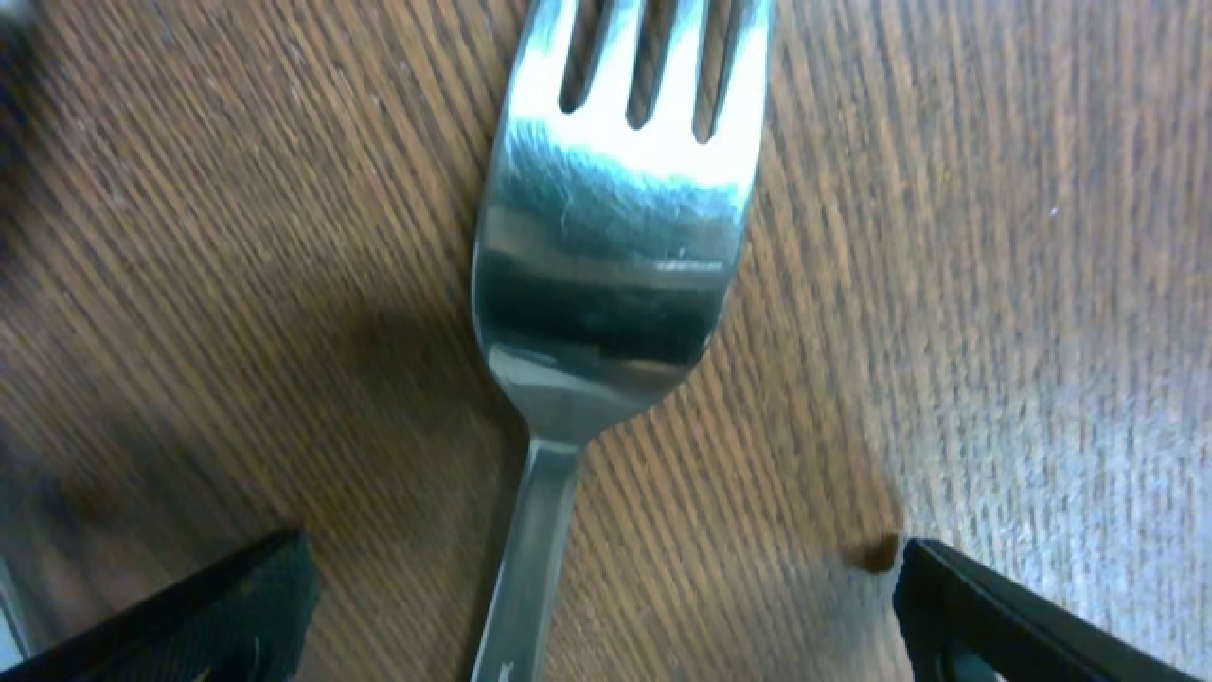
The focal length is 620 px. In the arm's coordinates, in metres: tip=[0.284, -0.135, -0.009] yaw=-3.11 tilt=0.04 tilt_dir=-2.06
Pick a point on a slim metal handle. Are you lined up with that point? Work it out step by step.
Slim metal handle: at (516, 624)
Spot straight below the gripper: (599, 551)
Error right in the image ≈ -0.013 m
Error up in the image ≈ -0.012 m
Image right, in the arm's axes = (cos(yaw), sin(yaw)) = (cos(-3.11), sin(-3.11)) = (-1.000, -0.032)
Image up, in the arm's axes = (-sin(yaw), cos(yaw)) = (0.032, -1.000)
Move = error right · image right + error up · image up = -0.013 · (-1.000, -0.032) + (-0.012) · (0.032, -1.000) = (0.013, 0.012) m
Goal = tip + move = (0.284, -0.135) + (0.013, 0.012) = (0.297, -0.123) m
Length of the move = √(0.013² + 0.012²) = 0.018 m
Lined up (within 0.02 m)? 0.018 < 0.02, so yes
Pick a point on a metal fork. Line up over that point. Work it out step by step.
Metal fork: at (616, 199)
Spot straight below the gripper: (599, 551)
Error right in the image ≈ 0.001 m
Error up in the image ≈ 0.056 m
Image right, in the arm's axes = (cos(yaw), sin(yaw)) = (cos(-3.11), sin(-3.11)) = (-1.000, -0.032)
Image up, in the arm's axes = (-sin(yaw), cos(yaw)) = (0.032, -1.000)
Move = error right · image right + error up · image up = 0.001 · (-1.000, -0.032) + 0.056 · (0.032, -1.000) = (0.001, -0.056) m
Goal = tip + move = (0.284, -0.135) + (0.001, -0.056) = (0.285, -0.191) m
Length of the move = √(0.001² + (-0.056)²) = 0.056 m
Lined up before the move (within 0.02 m)? 0.056 ≥ 0.02, so no
